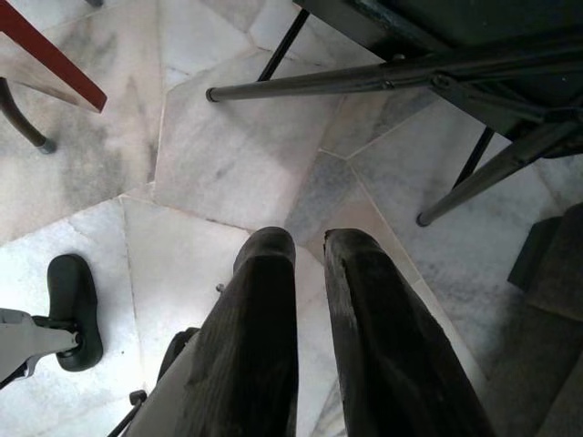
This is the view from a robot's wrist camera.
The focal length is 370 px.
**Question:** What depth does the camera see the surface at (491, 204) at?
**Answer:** About 682 mm.

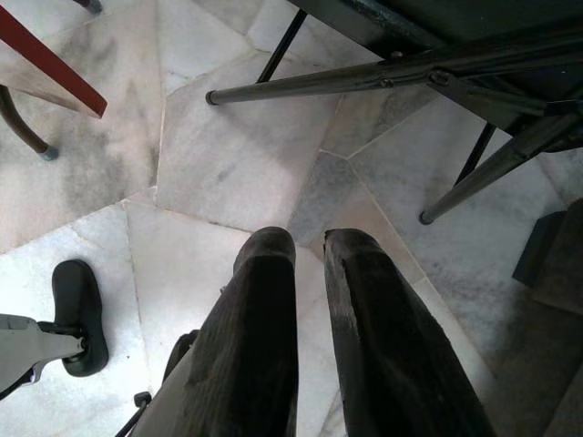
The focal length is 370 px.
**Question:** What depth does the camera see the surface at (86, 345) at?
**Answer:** About 592 mm.

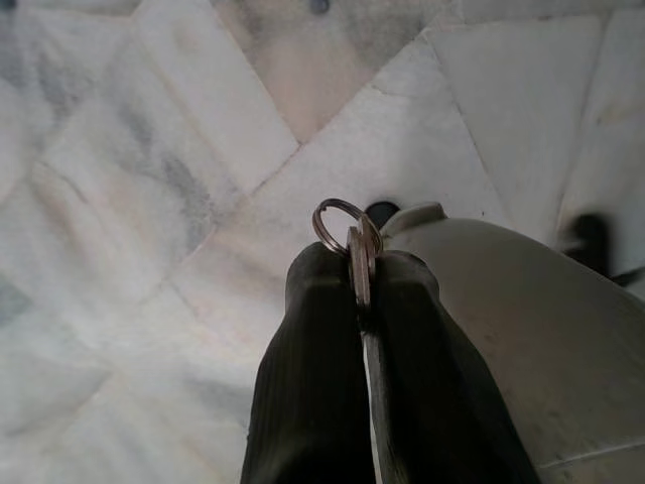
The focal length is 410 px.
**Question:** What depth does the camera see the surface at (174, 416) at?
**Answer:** About 778 mm.

